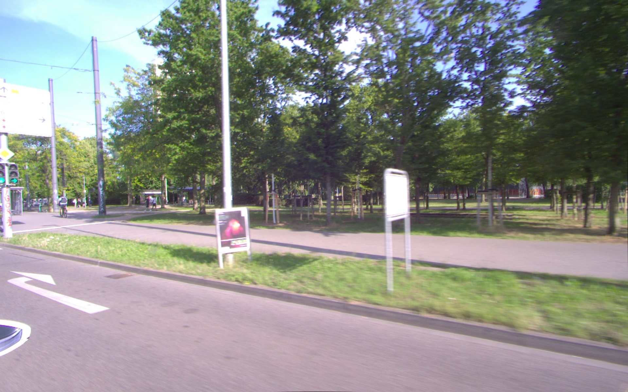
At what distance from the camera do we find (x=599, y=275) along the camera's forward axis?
16.7ft

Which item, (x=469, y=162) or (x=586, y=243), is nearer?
(x=586, y=243)

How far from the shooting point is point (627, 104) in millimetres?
8298

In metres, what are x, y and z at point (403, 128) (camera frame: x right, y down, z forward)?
(2.93, -2.34, 10.60)

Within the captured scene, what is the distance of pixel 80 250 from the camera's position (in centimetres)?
941

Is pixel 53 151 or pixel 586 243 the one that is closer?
pixel 586 243

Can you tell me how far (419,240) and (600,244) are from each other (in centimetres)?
415

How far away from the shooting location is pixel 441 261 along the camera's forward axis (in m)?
6.42

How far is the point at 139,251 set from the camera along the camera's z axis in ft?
28.9

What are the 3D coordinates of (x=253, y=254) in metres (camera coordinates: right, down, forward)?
(-1.46, 1.21, 7.68)

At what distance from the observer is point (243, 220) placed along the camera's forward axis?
6824 mm

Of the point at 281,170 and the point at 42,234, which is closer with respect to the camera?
the point at 42,234

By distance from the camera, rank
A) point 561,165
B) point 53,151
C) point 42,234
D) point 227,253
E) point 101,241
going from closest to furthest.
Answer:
point 227,253 < point 561,165 < point 101,241 < point 42,234 < point 53,151

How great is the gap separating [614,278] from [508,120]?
691cm

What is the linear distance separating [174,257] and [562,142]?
41.7 ft

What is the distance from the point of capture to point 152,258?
26.0ft

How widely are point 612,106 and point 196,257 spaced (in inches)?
438

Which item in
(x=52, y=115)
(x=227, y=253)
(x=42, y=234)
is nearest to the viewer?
(x=227, y=253)

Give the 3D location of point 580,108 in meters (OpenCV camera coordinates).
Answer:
(6.79, -2.29, 8.21)

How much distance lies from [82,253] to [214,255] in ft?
13.9

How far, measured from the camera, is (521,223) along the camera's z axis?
12.8 metres

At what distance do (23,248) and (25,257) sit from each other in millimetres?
2303

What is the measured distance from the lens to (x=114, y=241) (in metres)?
10.4
